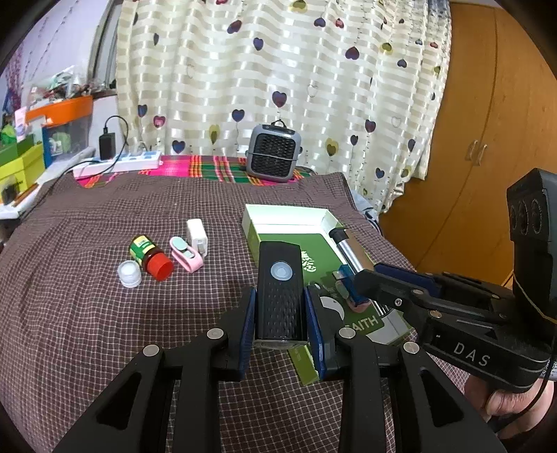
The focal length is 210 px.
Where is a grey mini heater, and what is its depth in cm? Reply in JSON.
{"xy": [273, 157], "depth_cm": 47.3}
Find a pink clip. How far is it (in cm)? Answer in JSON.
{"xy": [185, 257], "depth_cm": 22.4}
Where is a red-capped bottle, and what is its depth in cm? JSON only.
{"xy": [150, 256], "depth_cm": 20.0}
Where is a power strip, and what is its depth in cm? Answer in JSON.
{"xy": [118, 166], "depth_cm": 39.5}
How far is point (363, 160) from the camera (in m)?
0.937
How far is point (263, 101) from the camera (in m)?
0.657
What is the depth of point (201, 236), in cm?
24.0
